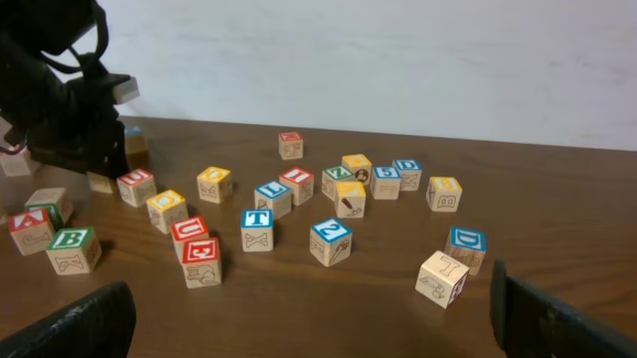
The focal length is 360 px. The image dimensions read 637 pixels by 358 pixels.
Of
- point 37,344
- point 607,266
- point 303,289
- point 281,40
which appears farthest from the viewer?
point 281,40

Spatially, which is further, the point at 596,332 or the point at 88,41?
the point at 88,41

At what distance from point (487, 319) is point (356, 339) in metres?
0.113

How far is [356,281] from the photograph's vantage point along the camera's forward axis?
1.067 ft

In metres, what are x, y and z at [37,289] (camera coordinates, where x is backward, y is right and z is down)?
(-0.300, -0.245, 0.096)

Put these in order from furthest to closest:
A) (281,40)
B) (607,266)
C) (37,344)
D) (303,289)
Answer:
1. (281,40)
2. (607,266)
3. (303,289)
4. (37,344)

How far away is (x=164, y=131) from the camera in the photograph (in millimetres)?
593

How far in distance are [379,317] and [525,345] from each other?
22.0cm

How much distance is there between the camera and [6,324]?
10.62 inches

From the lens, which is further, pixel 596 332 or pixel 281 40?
pixel 281 40

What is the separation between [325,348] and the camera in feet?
0.873

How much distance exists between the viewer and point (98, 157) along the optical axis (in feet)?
1.245

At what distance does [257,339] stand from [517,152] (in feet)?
1.660

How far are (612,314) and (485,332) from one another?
11.9 cm

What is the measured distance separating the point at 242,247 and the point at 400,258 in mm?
158

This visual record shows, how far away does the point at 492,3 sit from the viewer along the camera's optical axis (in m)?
0.511

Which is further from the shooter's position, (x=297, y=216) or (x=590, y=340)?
(x=297, y=216)

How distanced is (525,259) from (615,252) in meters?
0.104

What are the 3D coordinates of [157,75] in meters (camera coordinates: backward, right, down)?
(-0.604, -0.276, -0.178)

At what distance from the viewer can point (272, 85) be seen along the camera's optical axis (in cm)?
59.4

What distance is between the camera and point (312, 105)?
605 mm

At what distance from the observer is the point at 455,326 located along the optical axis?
288 millimetres

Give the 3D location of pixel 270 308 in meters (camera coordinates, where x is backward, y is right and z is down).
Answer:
(-0.295, -0.040, 0.108)
